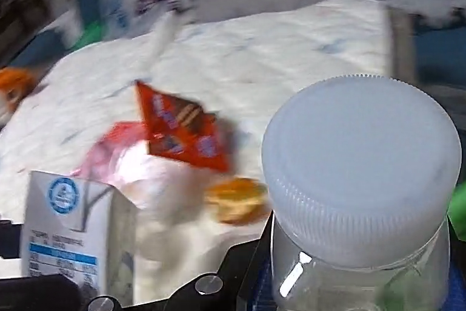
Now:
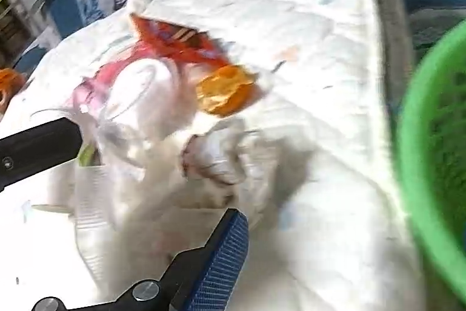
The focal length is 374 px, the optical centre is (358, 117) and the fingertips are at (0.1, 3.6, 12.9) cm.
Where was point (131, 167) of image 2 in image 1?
[143, 258]
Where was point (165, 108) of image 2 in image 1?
[177, 195]
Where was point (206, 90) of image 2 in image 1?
[217, 197]
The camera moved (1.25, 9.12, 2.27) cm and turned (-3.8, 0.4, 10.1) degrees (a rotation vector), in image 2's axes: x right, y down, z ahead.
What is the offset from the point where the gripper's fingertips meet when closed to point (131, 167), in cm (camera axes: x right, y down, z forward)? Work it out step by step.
In image 1: (143, 258)
Lens distortion: too large to triangulate
Depth ≈ 23.8 cm
Right of the camera ≈ -16.8 cm
Down from the camera ≈ 3.7 cm
From the fingertips = (right, down, depth) − fingertips = (-16.8, 3.7, 23.8) − (0.1, 3.6, 12.9) = (-16.9, 0.1, 10.9) cm
Between the fingers? no
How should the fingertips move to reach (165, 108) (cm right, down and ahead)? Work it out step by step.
In image 1: (177, 195)
Lens distortion: too large to triangulate
Depth ≈ 29.3 cm
Right of the camera ≈ -16.7 cm
Down from the camera ≈ -0.8 cm
From the fingertips = (right, down, depth) − fingertips = (-16.7, -0.8, 29.3) − (0.1, 3.6, 12.9) = (-16.8, -4.4, 16.4) cm
Between the fingers? no
